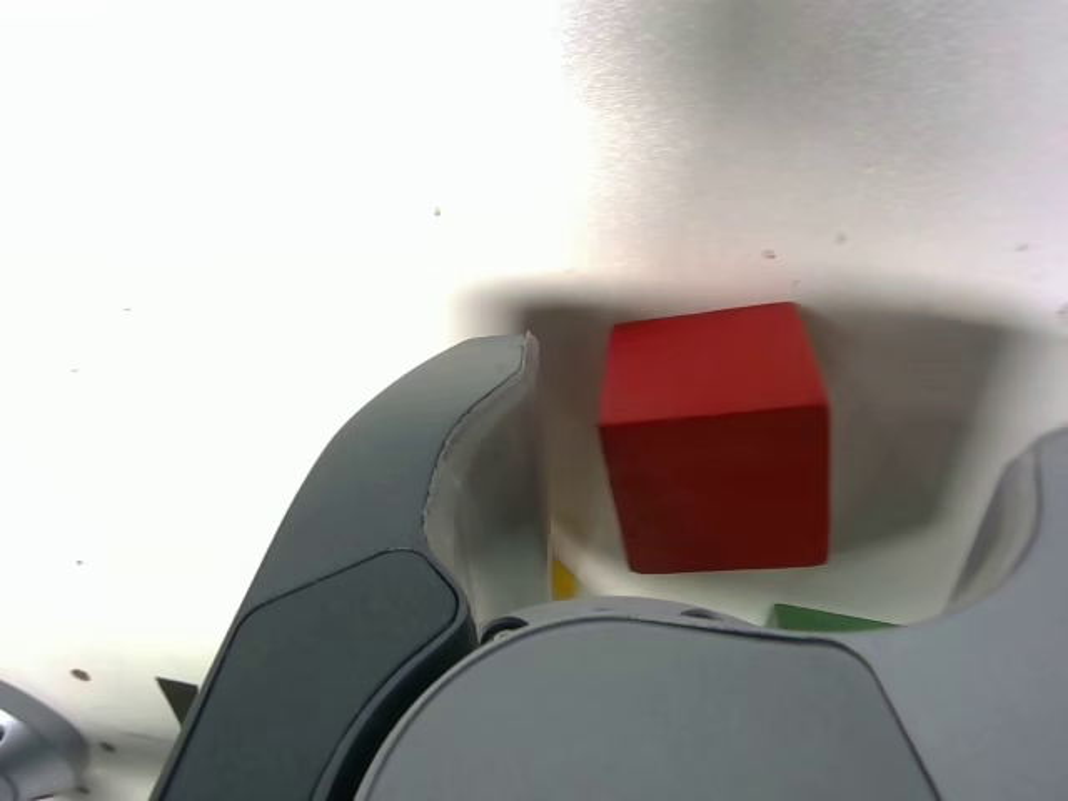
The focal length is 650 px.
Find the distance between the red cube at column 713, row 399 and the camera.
11.6cm
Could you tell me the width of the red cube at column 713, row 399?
3.8cm
